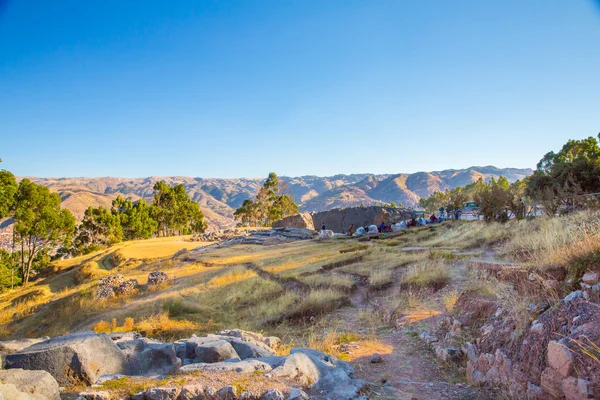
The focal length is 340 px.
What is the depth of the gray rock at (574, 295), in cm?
483.2
